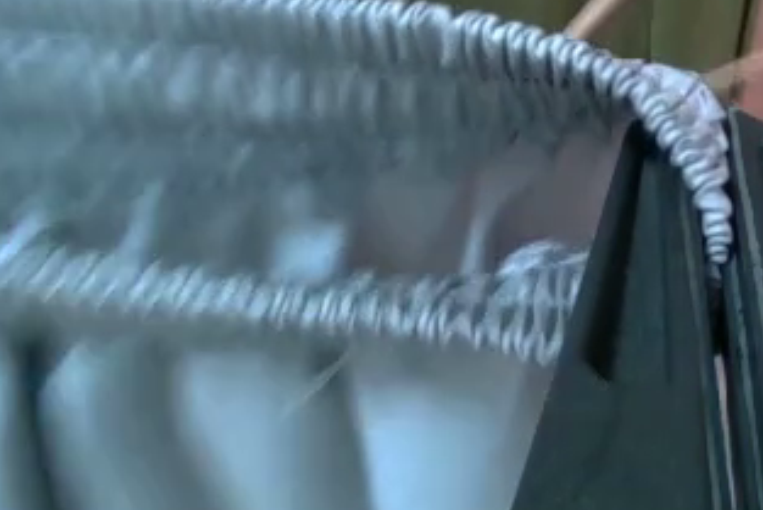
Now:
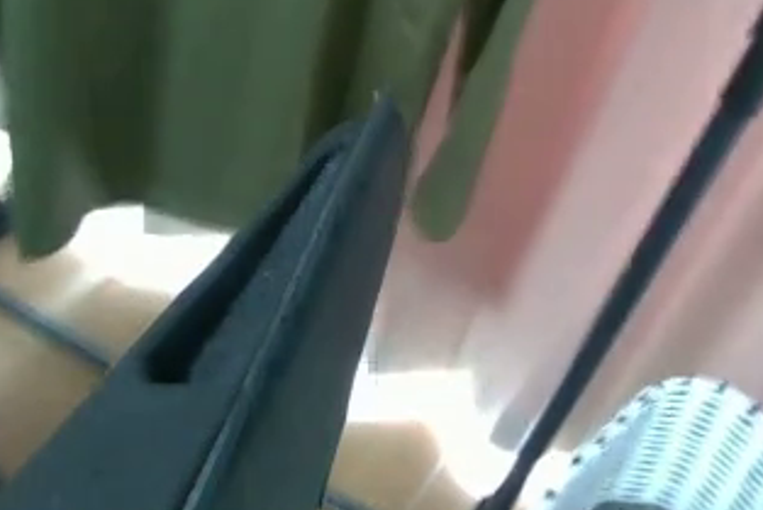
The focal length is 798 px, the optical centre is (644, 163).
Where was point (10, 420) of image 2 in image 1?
out of view
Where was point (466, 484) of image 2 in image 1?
out of view
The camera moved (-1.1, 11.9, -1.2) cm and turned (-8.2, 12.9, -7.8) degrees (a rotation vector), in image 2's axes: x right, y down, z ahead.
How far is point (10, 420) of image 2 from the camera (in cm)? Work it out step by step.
Same point in image 1: out of view, so can't triangulate
Depth ≈ 74.9 cm
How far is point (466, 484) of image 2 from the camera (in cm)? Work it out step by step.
Same point in image 1: out of view, so can't triangulate
Depth ≈ 99.1 cm
